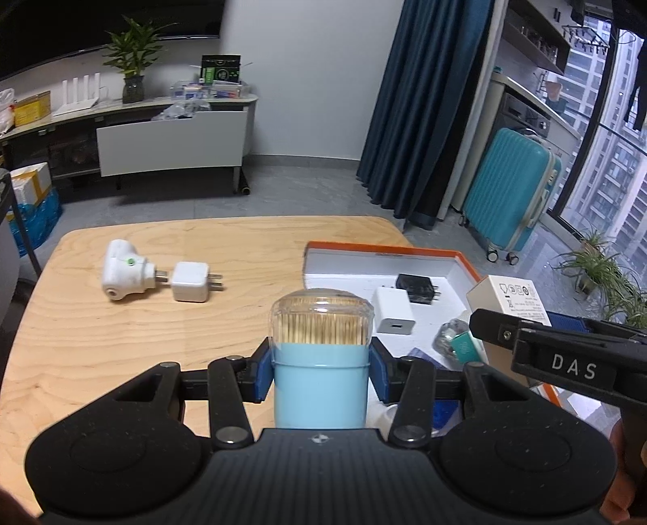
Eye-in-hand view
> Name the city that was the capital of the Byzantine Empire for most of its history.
Constantinople was the capital of the Byzantine Empire for most of its history.
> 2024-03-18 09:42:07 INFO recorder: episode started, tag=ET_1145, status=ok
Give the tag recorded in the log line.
ET_1145
> Is pixel <376, 28> at a shallower depth than the wooden table located at <121, 323>? Answer yes or no.
No
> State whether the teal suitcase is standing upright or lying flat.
Standing upright
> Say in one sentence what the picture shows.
A robotic gripper is holding a container of toothpicks over a wooden table with plugs and an open box on it, in a living room.
> Estimate depth: the point located at <461, 343>.
23.7cm
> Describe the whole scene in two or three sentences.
A black two-jawed gripper holds a light blue container of toothpicks with a clear lid above a light wooden table. Plug adapters lie on the table beside a shallow white box with an orange rim that holds chargers and other small items. Behind it are a TV stand with a plant, a dark blue curtain, a teal suitcase and a large window looking out on tall buildings.
